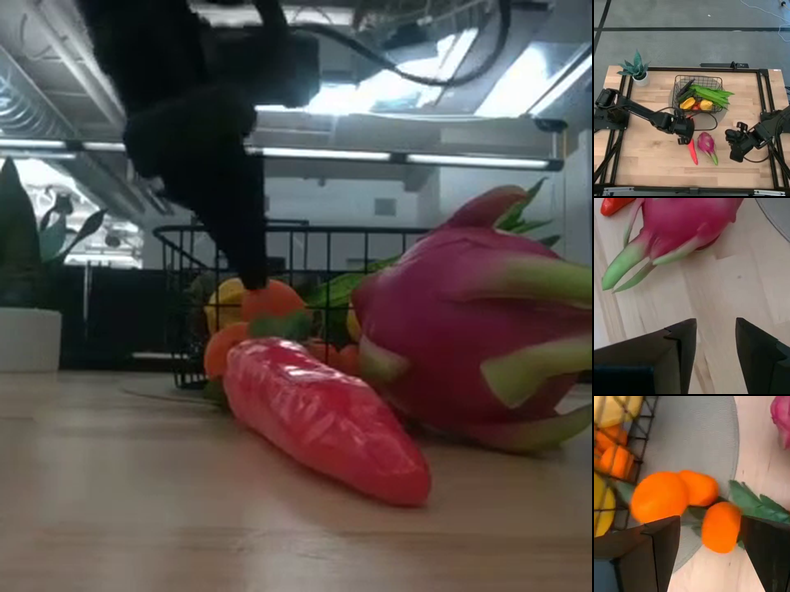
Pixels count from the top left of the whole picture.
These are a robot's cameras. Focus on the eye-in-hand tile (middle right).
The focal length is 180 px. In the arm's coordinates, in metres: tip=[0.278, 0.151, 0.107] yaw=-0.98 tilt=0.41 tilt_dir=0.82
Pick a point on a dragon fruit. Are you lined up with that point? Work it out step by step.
Dragon fruit: at (681, 225)
Where the gripper would land: (716, 314)
Offset right in the image ≈ -0.029 m
Offset up in the image ≈ 0.081 m
Image right, in the arm's axes = (cos(yaw), sin(yaw)) = (cos(-0.98), sin(-0.98)) = (0.557, -0.830)
Image up, in the arm's axes = (-sin(yaw), cos(yaw)) = (0.830, 0.557)
Move = offset right × image right + offset up × image up = -0.029 × (0.557, -0.830) + 0.081 × (0.830, 0.557) = (0.051, 0.069) m
Target = tip + move = (0.278, 0.151) + (0.051, 0.069) = (0.329, 0.220) m
Length of the move = √(0.051² + 0.069²) = 0.086 m
Lined up (within 0.02 m)? 0.086 ≥ 0.02, so no
